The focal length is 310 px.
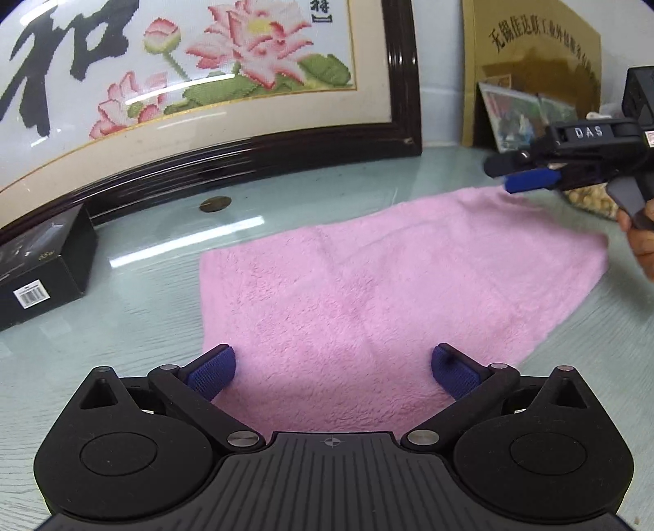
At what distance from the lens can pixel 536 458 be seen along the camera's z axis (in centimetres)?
4.5

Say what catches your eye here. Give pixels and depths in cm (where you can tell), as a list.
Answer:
- black box (41, 266)
- pink towel (368, 294): 18.4 cm
- coin-like disc (216, 203): 30.2 cm
- pale green glass table (143, 286)
- gold plaque (531, 61): 38.3 cm

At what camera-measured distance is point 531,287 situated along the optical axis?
0.607 feet

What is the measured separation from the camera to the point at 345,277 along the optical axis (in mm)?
192

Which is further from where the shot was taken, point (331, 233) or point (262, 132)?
point (262, 132)

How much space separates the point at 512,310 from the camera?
0.17m

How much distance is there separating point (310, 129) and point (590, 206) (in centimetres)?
38.8

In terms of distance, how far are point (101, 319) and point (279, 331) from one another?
0.15 m

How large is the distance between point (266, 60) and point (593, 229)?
44.9 cm

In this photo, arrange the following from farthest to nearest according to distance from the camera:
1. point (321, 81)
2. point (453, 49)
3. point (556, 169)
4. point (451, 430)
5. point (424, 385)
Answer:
point (453, 49)
point (321, 81)
point (556, 169)
point (424, 385)
point (451, 430)

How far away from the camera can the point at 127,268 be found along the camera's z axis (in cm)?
22.5

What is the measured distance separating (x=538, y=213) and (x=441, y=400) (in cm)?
24.8

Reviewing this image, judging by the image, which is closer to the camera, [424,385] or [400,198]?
[424,385]

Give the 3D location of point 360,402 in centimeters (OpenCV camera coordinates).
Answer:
(1.2, 5.8, 13.2)

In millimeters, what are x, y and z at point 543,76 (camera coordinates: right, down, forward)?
(427, -407, 408)

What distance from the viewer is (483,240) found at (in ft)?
0.73

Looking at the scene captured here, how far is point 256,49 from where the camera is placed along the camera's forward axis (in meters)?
0.26

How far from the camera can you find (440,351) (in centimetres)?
13.0
